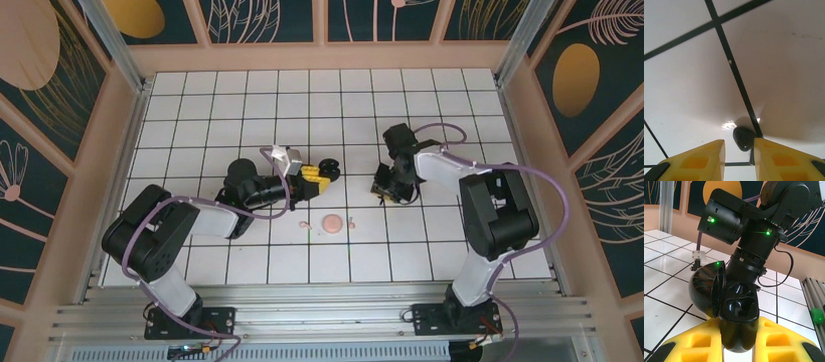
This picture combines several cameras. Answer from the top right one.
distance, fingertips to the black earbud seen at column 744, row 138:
7 mm
